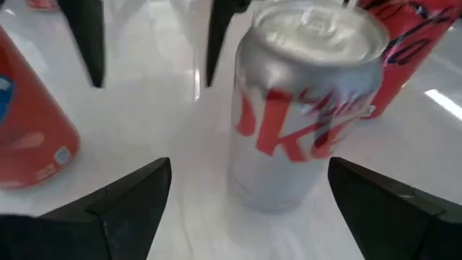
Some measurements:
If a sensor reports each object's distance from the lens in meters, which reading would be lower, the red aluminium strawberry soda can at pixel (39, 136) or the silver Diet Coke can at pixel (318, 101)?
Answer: the silver Diet Coke can
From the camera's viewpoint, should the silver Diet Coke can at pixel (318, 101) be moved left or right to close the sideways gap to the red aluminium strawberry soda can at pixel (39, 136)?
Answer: left
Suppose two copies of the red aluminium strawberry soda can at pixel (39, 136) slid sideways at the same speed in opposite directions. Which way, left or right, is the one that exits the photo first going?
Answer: left
